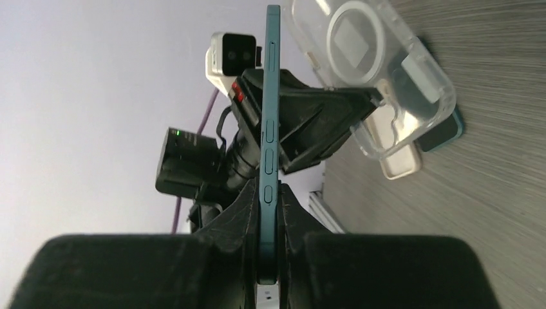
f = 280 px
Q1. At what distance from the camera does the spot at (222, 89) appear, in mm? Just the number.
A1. 288

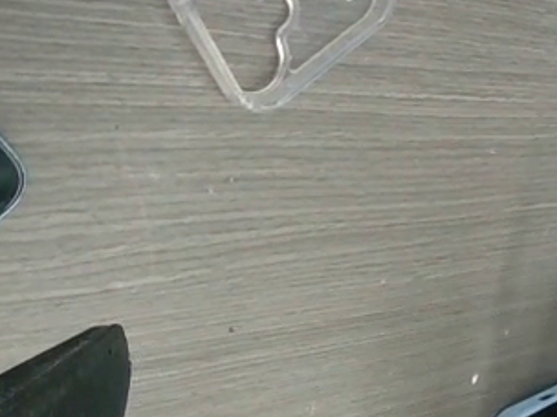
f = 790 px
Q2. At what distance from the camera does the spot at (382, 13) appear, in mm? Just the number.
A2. 287

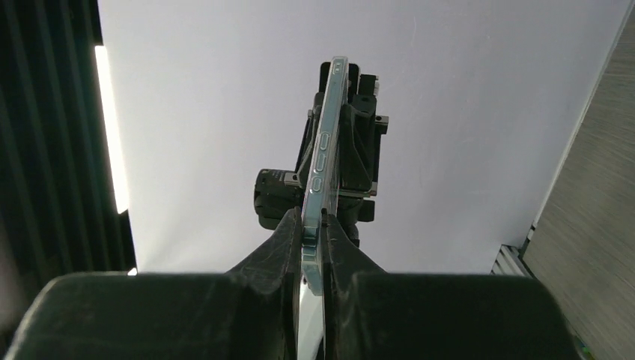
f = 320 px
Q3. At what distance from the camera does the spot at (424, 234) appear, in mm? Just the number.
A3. 758

